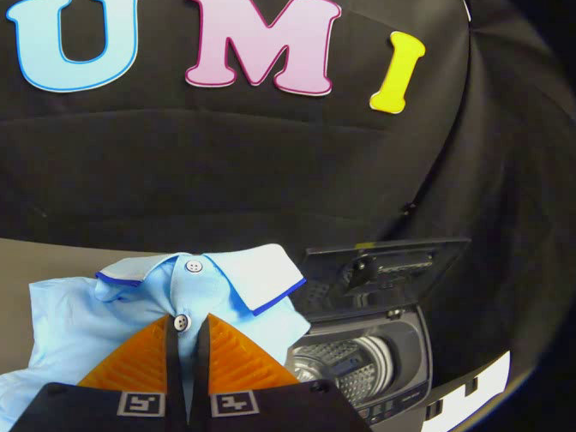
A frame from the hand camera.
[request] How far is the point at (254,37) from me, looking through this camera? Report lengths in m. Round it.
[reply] 0.49 meters.
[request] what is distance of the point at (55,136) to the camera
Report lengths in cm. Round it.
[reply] 46 centimeters.
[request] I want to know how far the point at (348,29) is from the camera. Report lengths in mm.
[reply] 539 millimeters.
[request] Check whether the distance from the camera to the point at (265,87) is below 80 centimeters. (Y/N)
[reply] Y.
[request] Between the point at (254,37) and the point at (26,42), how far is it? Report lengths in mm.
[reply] 508 millimeters.
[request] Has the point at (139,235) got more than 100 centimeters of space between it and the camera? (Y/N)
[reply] N.
